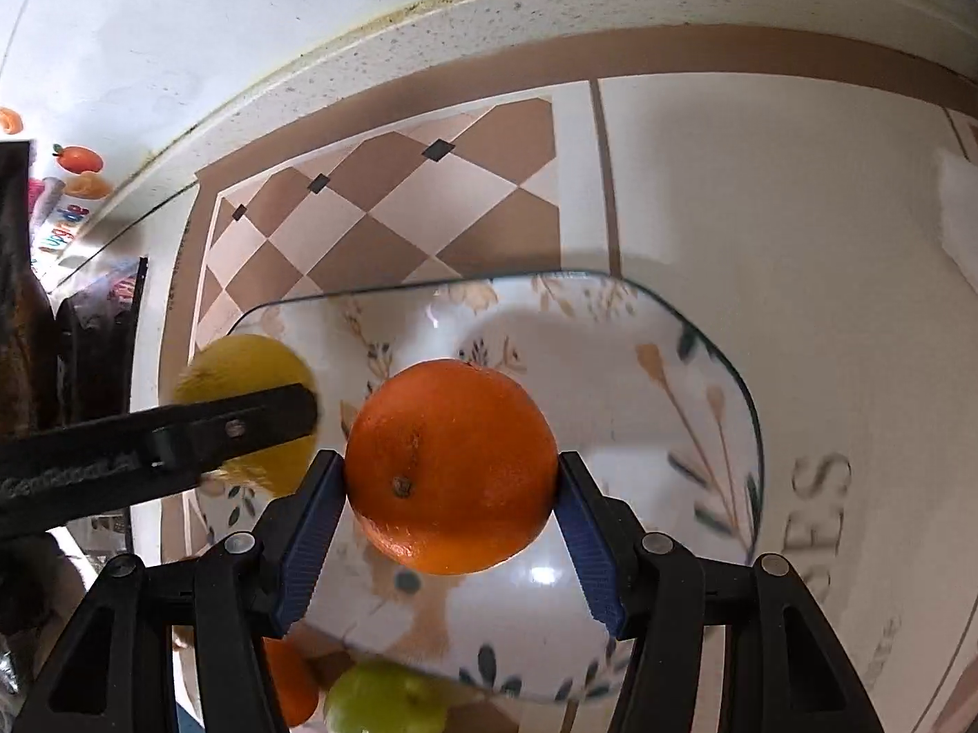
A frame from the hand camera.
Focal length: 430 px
Operator: Am I right that the orange located at (451, 452) is wider than 4.1 centimeters?
Robot: Yes
Operator: Find which of the oval patterned plate and the orange located at (451, 452) lies farther from the camera.
Robot: The oval patterned plate, it's more distant.
